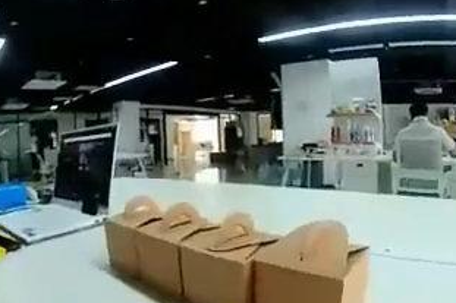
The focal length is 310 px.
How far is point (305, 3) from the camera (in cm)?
304.7
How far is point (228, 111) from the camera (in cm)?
529.1
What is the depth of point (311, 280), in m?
0.263
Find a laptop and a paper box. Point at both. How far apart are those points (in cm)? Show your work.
Laptop: at (76, 208), depth ≈ 83.8 cm
Paper box: at (162, 237), depth ≈ 38.4 cm
Offset in the image plane ≈ 35.4 cm
Depth offset = 83.8 - 38.4 = 45.4 cm
Total distance = √(offset in the image plane² + depth offset²) = √(35.4² + 45.4²) = 57.6 cm
